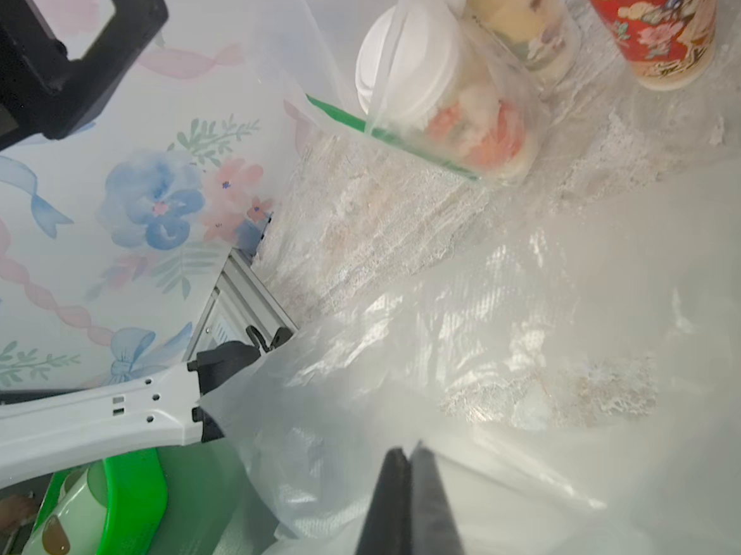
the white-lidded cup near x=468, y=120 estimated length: 0.18 meters
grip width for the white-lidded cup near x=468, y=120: 0.08 meters
